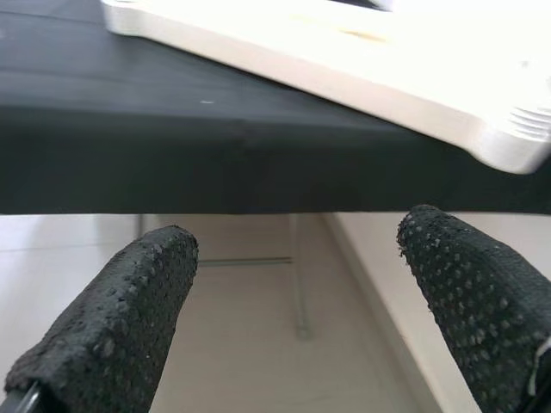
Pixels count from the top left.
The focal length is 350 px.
[INFO] farther-by the spot at <94, 67> vs the spot at <414, 251>: 254 mm
[INFO] sensor-to-spot at <286, 87> distance: 387 mm
[INFO] the spot at <58, 81> range from camera: 313 mm
